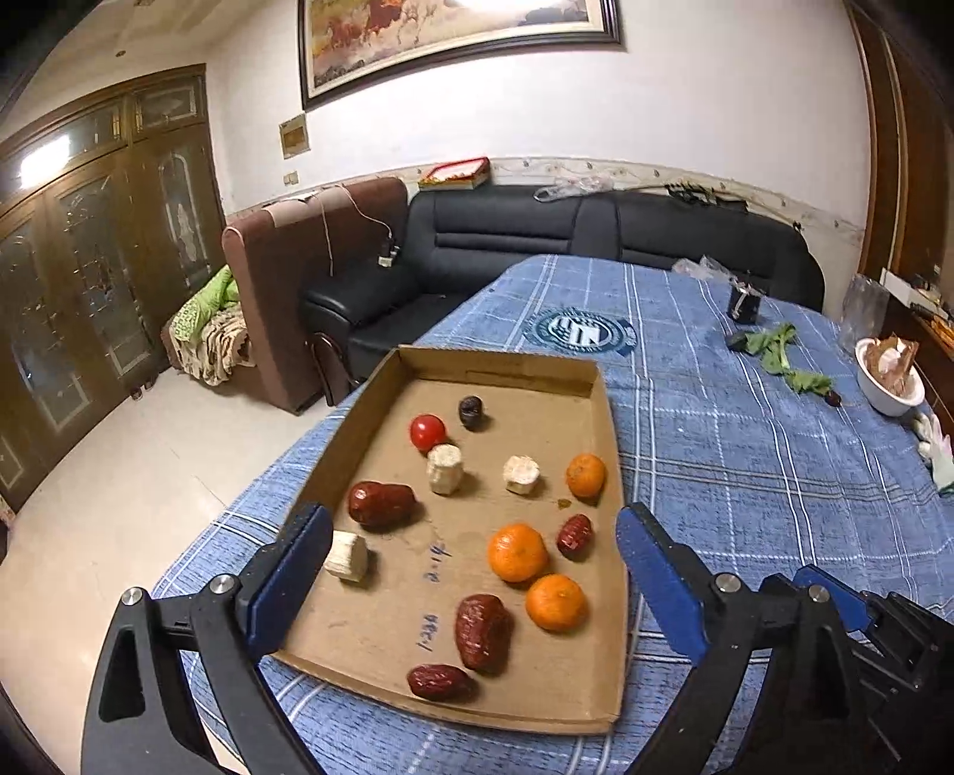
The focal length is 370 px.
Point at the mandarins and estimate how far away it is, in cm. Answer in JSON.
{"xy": [517, 552], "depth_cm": 19.8}
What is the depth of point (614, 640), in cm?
15.4
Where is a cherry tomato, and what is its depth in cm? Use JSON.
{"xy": [428, 431], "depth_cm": 28.8}
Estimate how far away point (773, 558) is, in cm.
19.1
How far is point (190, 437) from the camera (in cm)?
154.3
